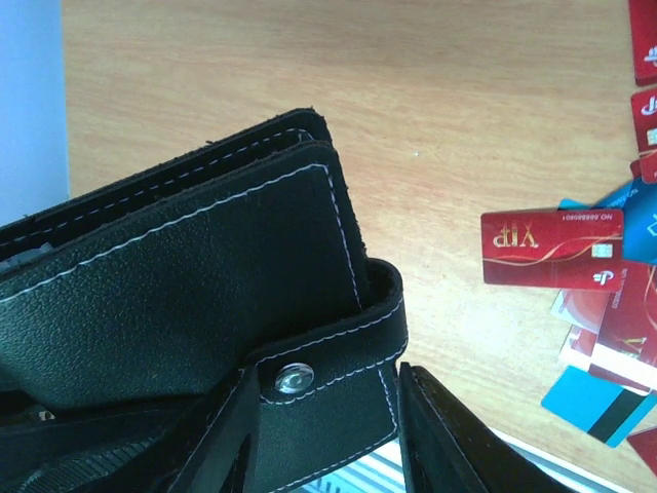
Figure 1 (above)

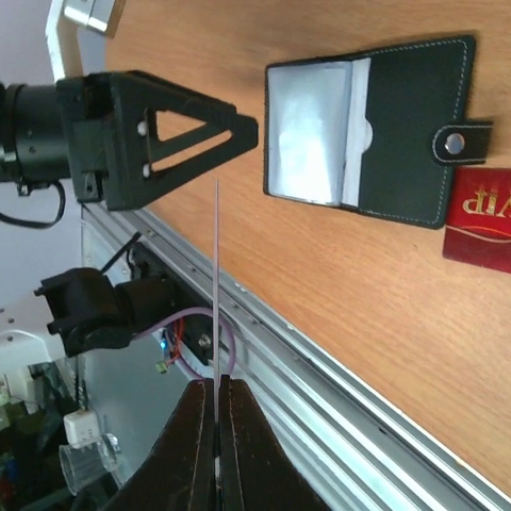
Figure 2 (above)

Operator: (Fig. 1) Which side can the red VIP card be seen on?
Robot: Right.
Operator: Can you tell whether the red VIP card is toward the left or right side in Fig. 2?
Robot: Right.
